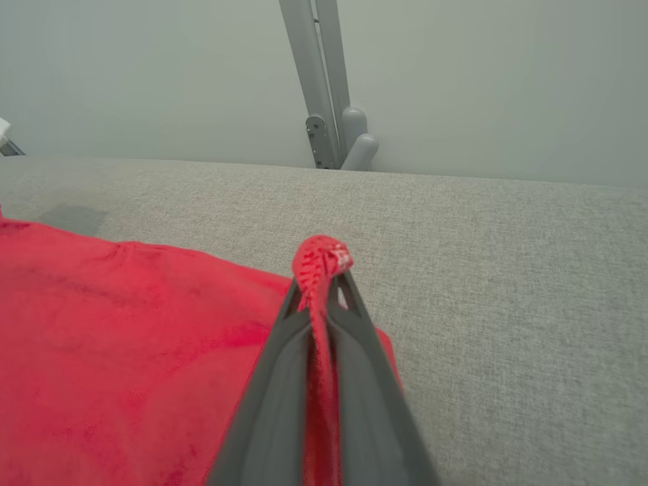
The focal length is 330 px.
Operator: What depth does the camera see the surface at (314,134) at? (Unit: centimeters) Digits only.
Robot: 57.8
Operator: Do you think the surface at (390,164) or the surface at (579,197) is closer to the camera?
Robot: surface at (579,197)
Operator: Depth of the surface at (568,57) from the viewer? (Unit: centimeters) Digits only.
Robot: 38.9
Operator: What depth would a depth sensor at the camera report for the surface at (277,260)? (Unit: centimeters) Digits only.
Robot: 22.3
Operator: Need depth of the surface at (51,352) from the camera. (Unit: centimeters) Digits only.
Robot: 18.4
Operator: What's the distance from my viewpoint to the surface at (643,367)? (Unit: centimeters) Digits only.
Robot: 15.7
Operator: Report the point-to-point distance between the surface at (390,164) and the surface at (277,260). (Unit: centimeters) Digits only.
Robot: 42.8
